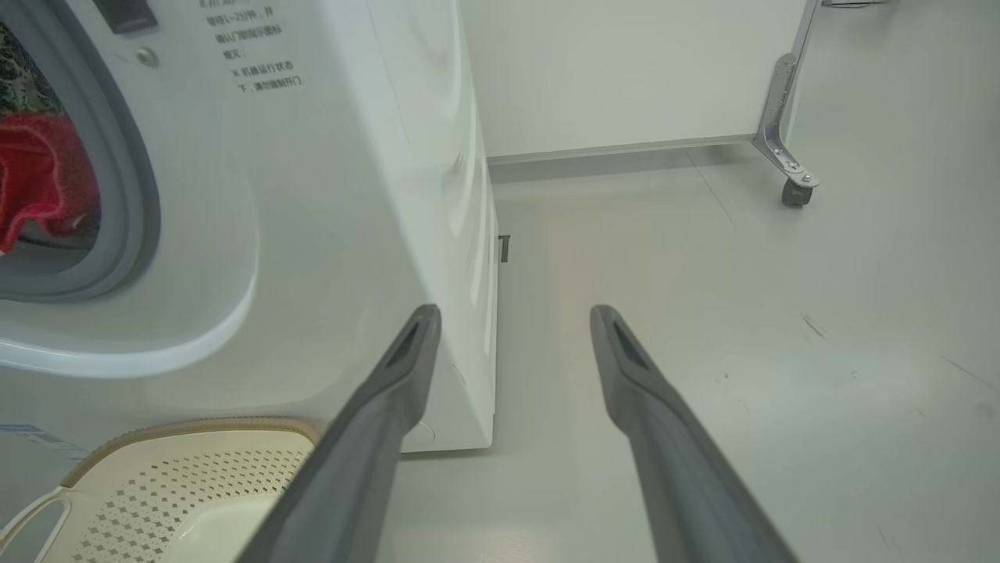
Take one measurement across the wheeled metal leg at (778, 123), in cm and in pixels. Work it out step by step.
Actual size ≈ 23.3 cm
Endpoints: (771, 80), (793, 205)
Size in pixels = √((793 − 771)² + (205 − 80)²) = 127 px
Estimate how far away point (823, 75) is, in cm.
105.6
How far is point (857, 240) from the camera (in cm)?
59.6
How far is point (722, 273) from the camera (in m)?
0.59
